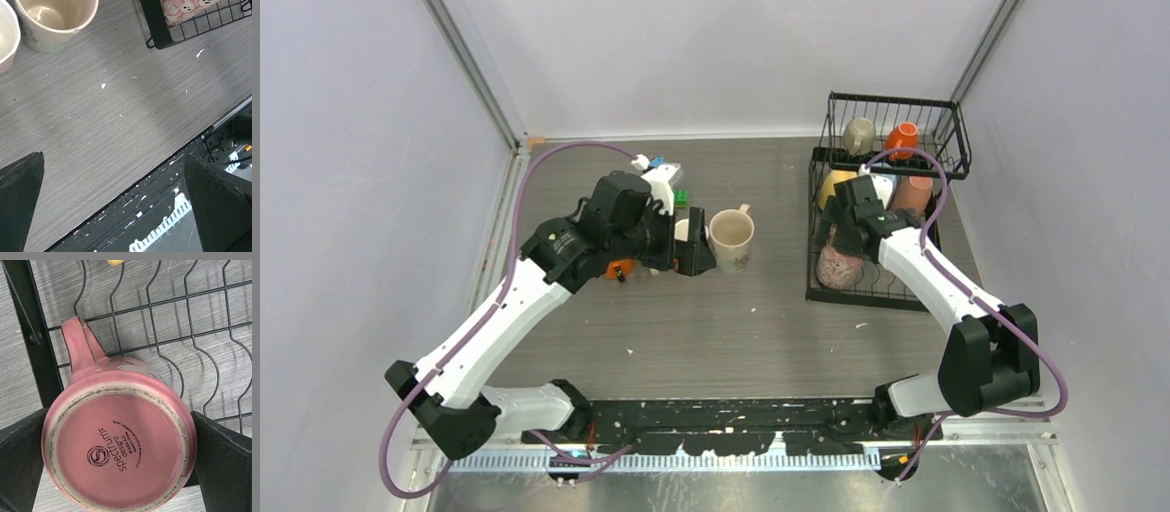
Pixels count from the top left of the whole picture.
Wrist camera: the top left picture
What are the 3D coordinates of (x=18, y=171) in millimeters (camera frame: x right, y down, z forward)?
(-50, 21, 109)

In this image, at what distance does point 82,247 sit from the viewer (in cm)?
42.2

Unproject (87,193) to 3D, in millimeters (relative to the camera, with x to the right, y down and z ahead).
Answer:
(-69, 120, 422)

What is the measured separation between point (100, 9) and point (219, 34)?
0.281 m

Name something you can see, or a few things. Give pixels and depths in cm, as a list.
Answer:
- table [104, 117]: 42.9 cm

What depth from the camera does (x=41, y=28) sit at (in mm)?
252

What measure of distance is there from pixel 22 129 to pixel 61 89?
8.9 cm

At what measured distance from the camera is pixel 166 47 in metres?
0.437

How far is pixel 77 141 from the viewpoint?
0.410 metres

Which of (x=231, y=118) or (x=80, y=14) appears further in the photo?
(x=231, y=118)

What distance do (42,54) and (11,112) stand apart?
4.13 inches

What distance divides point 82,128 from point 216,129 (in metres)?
0.305

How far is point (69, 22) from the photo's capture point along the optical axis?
36.7 centimetres

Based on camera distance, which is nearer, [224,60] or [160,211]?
[160,211]

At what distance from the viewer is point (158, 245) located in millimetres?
491

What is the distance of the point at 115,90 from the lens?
436 mm

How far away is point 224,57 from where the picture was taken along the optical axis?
1.796ft

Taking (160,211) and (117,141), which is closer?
(117,141)
